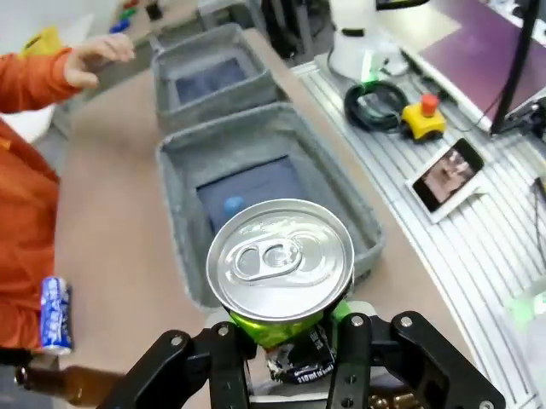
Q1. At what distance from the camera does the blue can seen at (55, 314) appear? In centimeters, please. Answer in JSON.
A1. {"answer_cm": 39.0}

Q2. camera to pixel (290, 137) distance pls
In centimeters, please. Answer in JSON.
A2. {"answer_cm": 49.2}

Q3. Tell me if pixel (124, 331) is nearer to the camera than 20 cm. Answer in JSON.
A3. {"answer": false}

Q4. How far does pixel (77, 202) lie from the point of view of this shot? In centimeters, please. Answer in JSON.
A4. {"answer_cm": 56.0}

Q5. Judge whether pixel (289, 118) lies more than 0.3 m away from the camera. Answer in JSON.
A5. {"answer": true}

